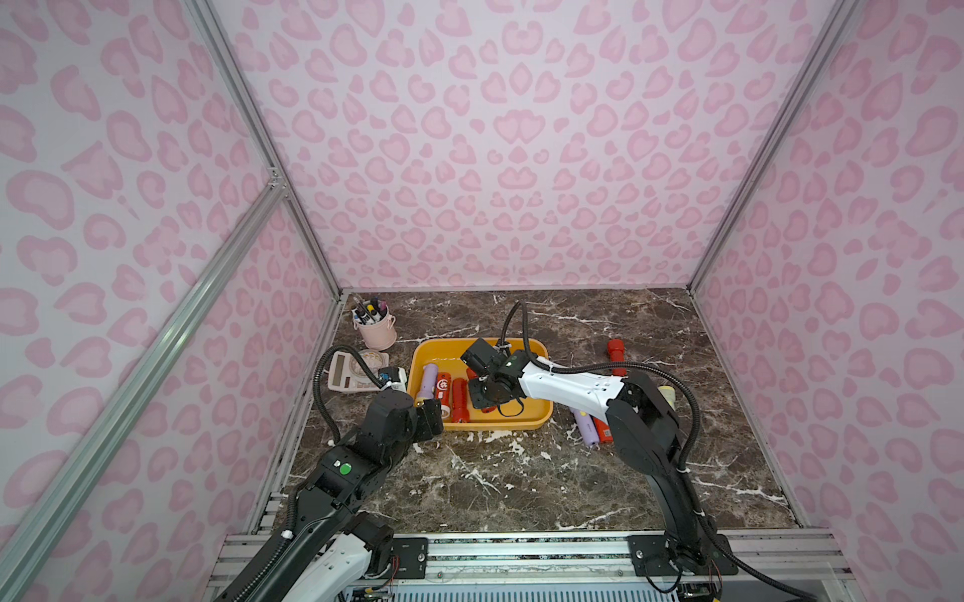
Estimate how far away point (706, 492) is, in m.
0.83
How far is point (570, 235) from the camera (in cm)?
111.5
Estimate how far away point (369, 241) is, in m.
1.13
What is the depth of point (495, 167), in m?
0.96
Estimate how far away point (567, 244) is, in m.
1.14
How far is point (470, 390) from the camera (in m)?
0.83
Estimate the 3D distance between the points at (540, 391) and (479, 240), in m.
0.62
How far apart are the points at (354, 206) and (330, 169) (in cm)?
11.0
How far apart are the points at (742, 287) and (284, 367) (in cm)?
127.5
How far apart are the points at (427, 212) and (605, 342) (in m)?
0.63
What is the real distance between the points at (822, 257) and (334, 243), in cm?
122.6
